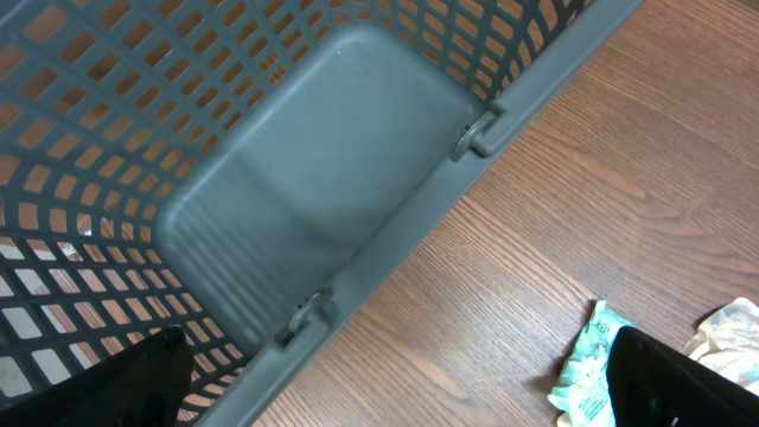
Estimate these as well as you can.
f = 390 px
1. Looking down the gripper's axis, how far ahead of the tips is the grey plastic lattice basket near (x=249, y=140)? No need to be exact. Don't use digits.
fifteen inches
2. Compared with the jaws, is the grey plastic lattice basket on the left or the right?
left
